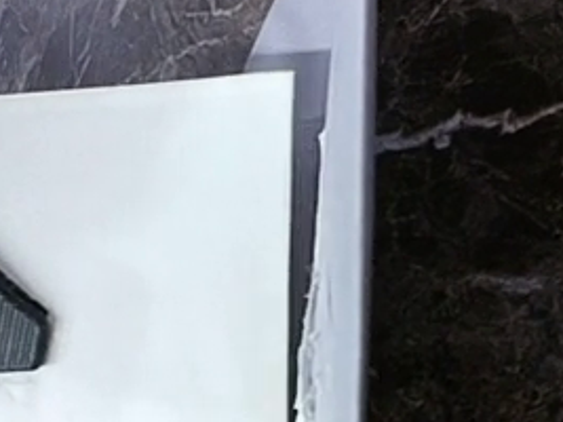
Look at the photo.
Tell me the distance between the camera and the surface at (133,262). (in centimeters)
18.2 centimeters

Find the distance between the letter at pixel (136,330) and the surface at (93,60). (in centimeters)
19.5 centimeters

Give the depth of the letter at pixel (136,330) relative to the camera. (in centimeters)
18.1 centimeters

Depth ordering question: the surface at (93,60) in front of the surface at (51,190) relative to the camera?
no

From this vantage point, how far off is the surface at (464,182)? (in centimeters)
14.4 centimeters

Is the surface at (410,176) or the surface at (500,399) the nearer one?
the surface at (500,399)

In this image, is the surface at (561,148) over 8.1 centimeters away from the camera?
yes

